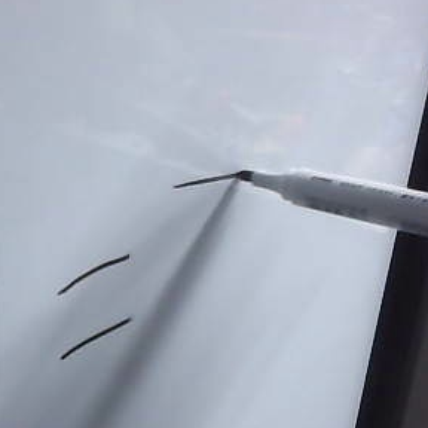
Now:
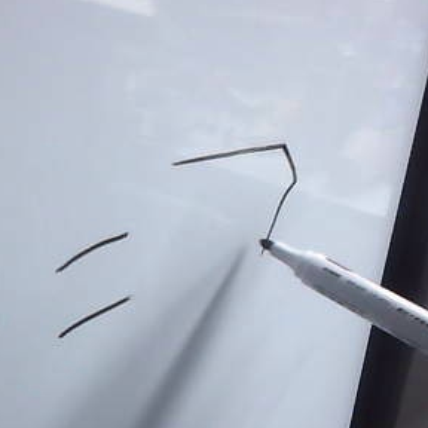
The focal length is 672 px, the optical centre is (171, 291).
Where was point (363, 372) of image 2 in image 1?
[363, 389]
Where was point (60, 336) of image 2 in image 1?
[61, 358]
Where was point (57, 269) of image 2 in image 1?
[58, 292]
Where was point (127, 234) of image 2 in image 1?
[128, 256]
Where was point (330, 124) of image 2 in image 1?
[329, 145]
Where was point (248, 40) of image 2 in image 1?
[248, 65]
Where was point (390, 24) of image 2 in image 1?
[387, 47]
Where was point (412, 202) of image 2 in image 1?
hidden
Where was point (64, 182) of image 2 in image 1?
[67, 205]
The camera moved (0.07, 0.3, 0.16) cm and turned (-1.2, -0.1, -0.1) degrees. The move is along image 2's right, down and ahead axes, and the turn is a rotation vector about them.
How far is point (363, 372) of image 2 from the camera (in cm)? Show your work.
In image 1: (363, 389)
Lens distortion: small
With the camera's turn undone = (363, 389) rotated by (1.2, 0.1, 0.1) degrees = (364, 375)
Disparity in y = 375 - 372 = 3 px, too small to triangulate
Depth by eye ≈ 46.0 cm
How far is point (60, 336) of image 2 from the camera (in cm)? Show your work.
In image 1: (61, 358)
Lens distortion: small
With the camera's turn undone = (61, 358) rotated by (1.2, 0.1, 0.1) degrees = (62, 344)
Disparity in y = 344 - 336 = 8 px, too small to triangulate
Depth by eye ≈ 25.0 cm
